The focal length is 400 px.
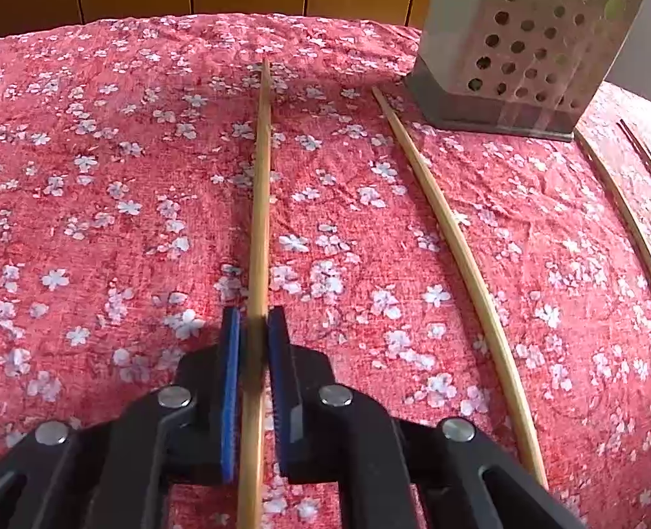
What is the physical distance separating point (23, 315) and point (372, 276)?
0.132m

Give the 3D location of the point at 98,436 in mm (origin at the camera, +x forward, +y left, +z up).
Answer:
(67, 45, -37)

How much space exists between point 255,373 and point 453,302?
0.262 ft

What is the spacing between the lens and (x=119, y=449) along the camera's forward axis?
0.196 feet

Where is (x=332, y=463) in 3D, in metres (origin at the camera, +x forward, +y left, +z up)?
(0.073, -0.003, -0.040)

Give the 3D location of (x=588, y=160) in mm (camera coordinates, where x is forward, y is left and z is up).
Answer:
(233, -193, 66)

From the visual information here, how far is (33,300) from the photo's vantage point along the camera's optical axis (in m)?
0.117

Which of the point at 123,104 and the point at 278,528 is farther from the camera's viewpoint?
the point at 123,104

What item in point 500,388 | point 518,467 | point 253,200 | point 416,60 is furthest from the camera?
point 416,60

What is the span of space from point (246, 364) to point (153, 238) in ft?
0.206

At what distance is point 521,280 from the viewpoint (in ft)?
0.528

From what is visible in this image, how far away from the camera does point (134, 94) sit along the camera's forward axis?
19.0 centimetres

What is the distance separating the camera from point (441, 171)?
0.192 meters

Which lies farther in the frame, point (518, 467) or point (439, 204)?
point (439, 204)

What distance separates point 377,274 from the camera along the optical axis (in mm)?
150

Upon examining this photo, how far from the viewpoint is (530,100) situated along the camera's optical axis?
206 millimetres

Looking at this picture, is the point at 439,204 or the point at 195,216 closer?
the point at 195,216

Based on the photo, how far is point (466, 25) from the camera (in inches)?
6.42

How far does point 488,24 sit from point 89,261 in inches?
8.30

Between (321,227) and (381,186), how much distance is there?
0.039 m

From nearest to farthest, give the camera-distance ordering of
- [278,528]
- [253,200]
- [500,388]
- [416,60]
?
1. [278,528]
2. [500,388]
3. [253,200]
4. [416,60]

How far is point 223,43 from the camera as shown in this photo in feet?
0.767

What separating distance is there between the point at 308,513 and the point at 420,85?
0.734ft
